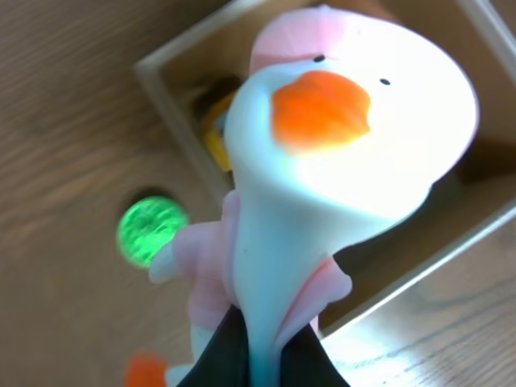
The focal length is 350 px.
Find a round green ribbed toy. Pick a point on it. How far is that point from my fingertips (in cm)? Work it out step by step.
Where the fingertips would meet: pixel (256, 317), depth ≈ 9.5 cm
Round green ribbed toy: pixel (155, 218), depth ≈ 26.7 cm
Forward = object depth - fingertip depth = 26.7 - 9.5 = 17.2 cm
Right of the fingertips ≈ -7.9 cm
Down from the fingertips ≈ -1.5 cm
Distance = sqrt(forward^2 + right^2 + down^2) = sqrt(17.2^2 + (-7.9)^2 + (-1.5)^2) = 19.0 cm
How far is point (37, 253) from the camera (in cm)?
28.8
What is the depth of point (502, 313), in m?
0.29
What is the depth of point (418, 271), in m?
0.20
